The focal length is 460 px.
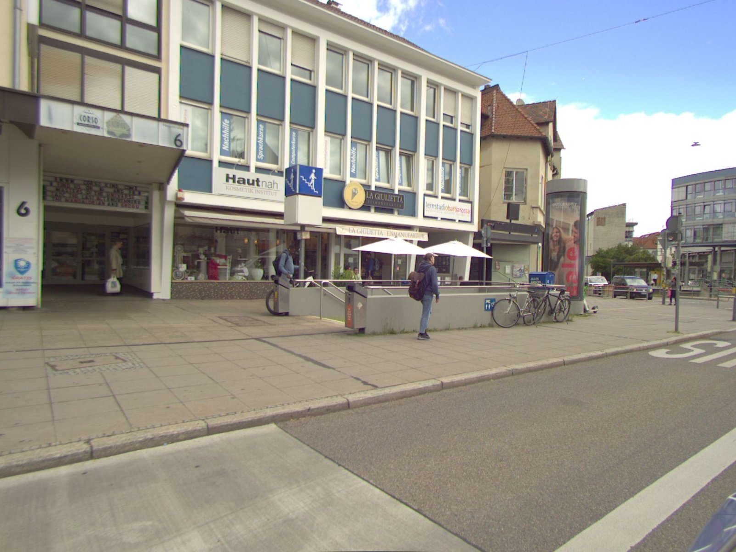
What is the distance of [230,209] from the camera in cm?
1508

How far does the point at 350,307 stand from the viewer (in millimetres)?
8856

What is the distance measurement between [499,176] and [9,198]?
21.5 meters

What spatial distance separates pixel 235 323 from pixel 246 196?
21.1ft

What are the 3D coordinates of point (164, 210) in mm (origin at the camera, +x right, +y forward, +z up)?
(-6035, 13689, 1884)

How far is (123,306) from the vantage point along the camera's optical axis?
11.1 meters

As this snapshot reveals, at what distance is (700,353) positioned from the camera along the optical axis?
28.3 ft

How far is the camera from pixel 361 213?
17581mm

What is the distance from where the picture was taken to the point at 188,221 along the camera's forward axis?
15.3 meters

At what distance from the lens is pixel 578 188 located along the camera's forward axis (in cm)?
1619

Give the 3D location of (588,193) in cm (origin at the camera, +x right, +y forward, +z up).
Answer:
(794, 1627, 284)

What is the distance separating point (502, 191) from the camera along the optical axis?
81.4 ft

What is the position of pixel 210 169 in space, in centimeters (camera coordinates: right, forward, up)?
(-489, 1431, 321)

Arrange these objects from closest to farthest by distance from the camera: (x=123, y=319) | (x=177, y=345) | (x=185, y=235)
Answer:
(x=177, y=345) < (x=123, y=319) < (x=185, y=235)

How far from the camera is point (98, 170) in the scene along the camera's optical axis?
40.9 feet

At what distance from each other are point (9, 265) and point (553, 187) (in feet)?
52.6

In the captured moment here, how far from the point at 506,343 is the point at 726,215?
264 ft

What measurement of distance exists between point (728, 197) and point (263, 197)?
79708 millimetres

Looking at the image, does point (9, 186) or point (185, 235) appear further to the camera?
point (185, 235)

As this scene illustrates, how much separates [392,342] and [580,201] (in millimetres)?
11923

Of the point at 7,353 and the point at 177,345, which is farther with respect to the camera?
the point at 177,345

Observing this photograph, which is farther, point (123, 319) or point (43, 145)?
point (43, 145)

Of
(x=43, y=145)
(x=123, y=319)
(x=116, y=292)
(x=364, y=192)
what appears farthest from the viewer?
(x=364, y=192)
